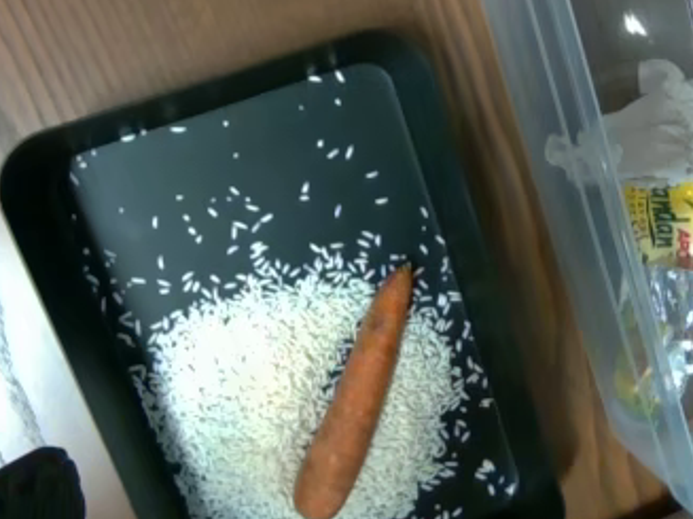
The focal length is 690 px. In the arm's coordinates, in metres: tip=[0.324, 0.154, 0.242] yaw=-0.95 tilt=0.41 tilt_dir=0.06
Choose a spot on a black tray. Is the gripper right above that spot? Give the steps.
Black tray: pixel (102, 172)
Where the gripper would land: (282, 250)
Error right in the image: about -0.082 m
Error up in the image: about 0.037 m
Image right, in the arm's axes = (cos(yaw), sin(yaw)) = (cos(-0.95), sin(-0.95)) = (0.582, -0.813)
Image up, in the arm's axes = (-sin(yaw), cos(yaw)) = (0.813, 0.582)
Move = error right * image right + error up * image up = -0.082 * (0.582, -0.813) + 0.037 * (0.813, 0.582) = (-0.018, 0.088) m
New position = tip + move = (0.324, 0.154) + (-0.018, 0.088) = (0.306, 0.242) m
Length of the move = sqrt((-0.018)^2 + 0.088^2) = 0.090 m
Lined up (within 0.02 m)? 0.090 >= 0.02, so no
